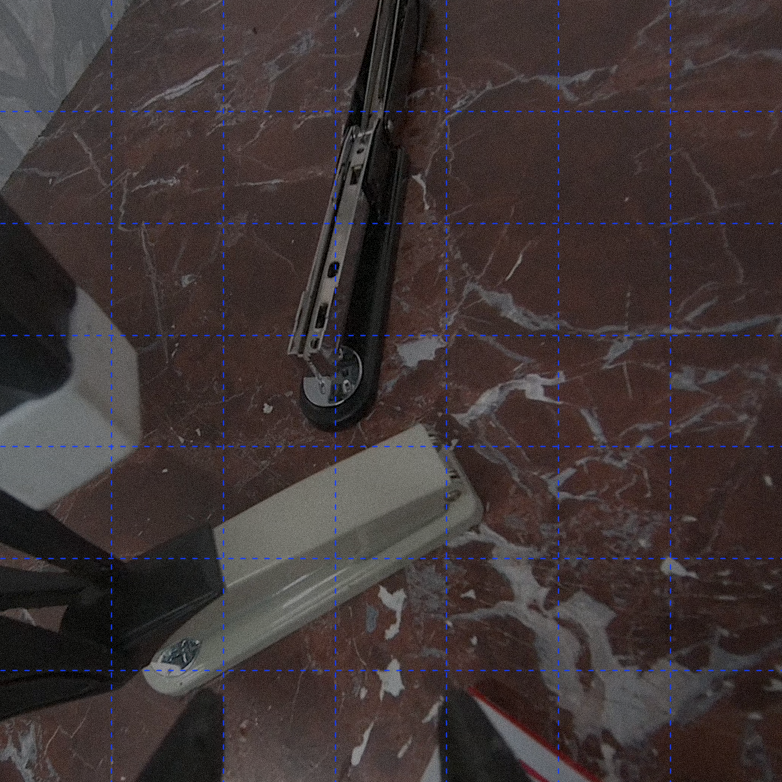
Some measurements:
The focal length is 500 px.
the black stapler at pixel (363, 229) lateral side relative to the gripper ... Right
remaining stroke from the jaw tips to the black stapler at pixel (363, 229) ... 19.1 cm
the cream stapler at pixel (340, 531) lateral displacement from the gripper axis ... Right: 0.7 cm
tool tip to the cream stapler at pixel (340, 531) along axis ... 6.9 cm
